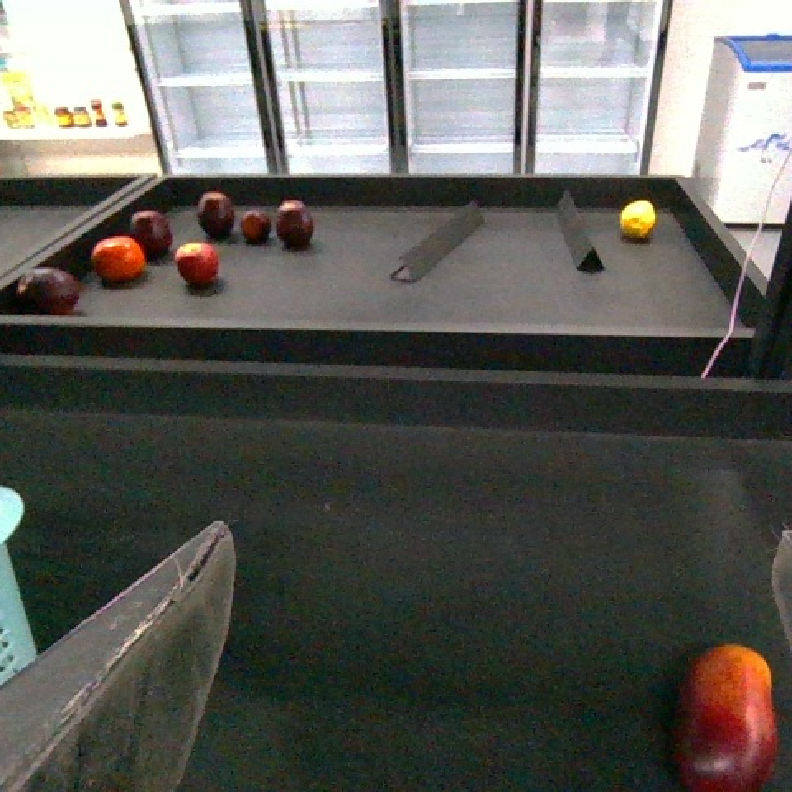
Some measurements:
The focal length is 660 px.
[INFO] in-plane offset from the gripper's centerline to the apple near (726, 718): 0.184 metres right, 0.344 metres down
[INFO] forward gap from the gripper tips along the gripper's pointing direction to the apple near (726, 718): 0.206 metres
